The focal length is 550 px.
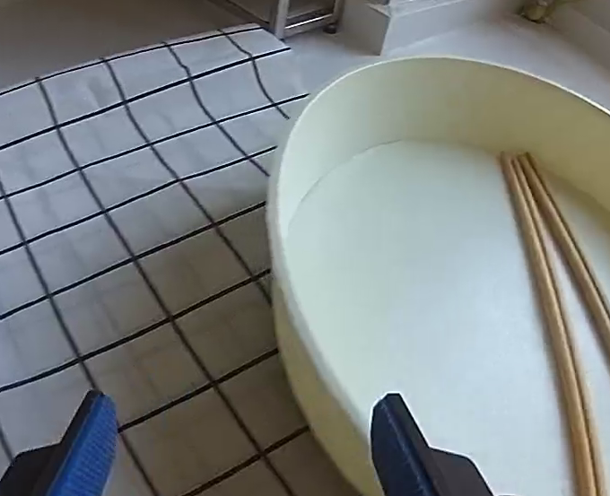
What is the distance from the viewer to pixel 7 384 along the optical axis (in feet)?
0.68

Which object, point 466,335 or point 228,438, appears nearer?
point 228,438

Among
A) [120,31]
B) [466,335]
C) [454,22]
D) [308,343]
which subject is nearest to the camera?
[308,343]

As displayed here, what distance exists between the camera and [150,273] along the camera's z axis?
263 millimetres

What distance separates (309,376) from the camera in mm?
176

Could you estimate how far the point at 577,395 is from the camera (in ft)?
0.75

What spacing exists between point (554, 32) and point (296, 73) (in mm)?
408

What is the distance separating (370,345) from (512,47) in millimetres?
438

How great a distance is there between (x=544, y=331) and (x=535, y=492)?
8.6 centimetres

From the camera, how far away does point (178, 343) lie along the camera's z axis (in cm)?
24.2

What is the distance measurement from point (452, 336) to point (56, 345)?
0.18 meters

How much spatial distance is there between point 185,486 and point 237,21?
0.35m

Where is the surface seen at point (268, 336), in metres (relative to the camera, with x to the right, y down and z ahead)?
(-0.017, 0.041, 0.254)

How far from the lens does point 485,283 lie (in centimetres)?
27.2

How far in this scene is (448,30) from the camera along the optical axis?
51.0cm

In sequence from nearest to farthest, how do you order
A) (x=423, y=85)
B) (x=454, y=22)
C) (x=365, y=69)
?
(x=365, y=69) → (x=423, y=85) → (x=454, y=22)

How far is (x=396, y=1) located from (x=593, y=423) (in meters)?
0.37

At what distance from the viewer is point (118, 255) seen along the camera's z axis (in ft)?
0.87

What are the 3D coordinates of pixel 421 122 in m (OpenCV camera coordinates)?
(0.072, -0.077, 0.326)

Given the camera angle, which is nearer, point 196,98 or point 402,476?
point 402,476

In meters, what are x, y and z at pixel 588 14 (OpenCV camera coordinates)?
(0.354, -0.284, 0.567)

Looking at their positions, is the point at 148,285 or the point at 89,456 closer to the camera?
the point at 89,456

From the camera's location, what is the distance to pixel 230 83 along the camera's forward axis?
1.186 ft
